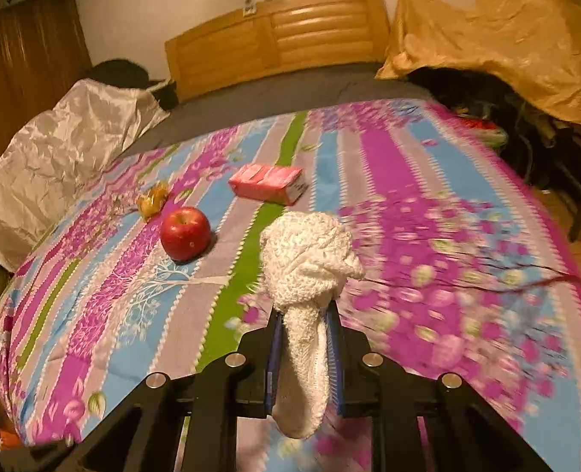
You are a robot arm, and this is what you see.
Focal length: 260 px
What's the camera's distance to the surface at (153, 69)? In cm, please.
Around 148.9 cm

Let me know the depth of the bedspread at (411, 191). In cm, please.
Around 34.4 cm

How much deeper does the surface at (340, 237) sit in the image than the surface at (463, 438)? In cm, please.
Around 8.5 cm

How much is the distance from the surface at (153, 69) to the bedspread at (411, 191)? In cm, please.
Around 205.2 cm

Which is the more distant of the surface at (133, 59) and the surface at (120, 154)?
The surface at (133, 59)

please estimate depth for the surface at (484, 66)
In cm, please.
Around 63.2 cm

